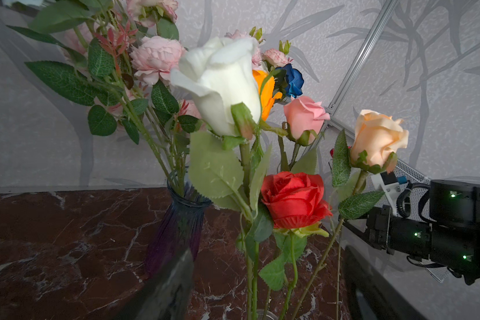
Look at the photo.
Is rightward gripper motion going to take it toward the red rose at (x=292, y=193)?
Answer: Yes
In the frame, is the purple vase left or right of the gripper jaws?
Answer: Left
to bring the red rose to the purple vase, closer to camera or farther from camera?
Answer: Farther
